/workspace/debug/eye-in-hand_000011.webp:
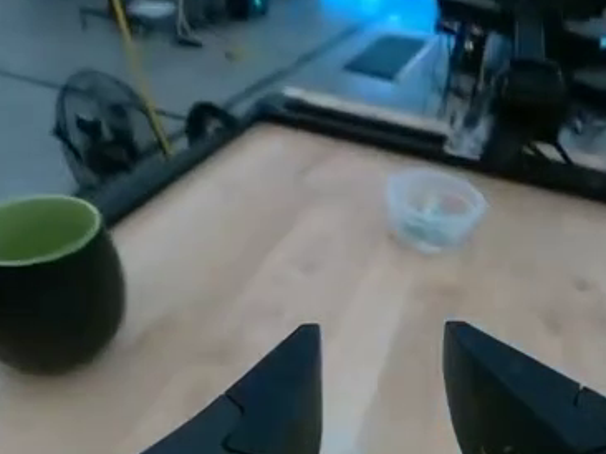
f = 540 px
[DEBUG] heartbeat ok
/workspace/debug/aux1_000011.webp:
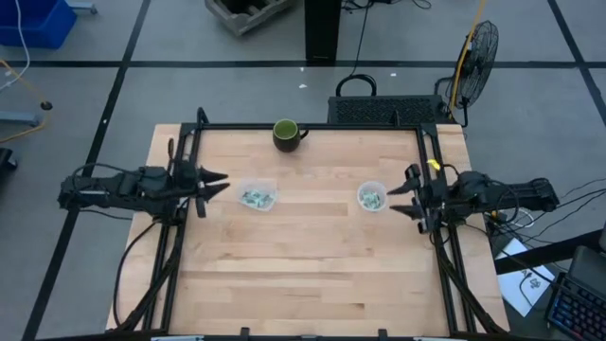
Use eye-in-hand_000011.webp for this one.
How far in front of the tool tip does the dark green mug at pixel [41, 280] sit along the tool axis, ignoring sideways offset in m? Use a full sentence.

The axial distance from the jaws to the dark green mug at pixel [41, 280] is 0.204 m.

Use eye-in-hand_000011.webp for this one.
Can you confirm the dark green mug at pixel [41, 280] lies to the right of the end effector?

No.

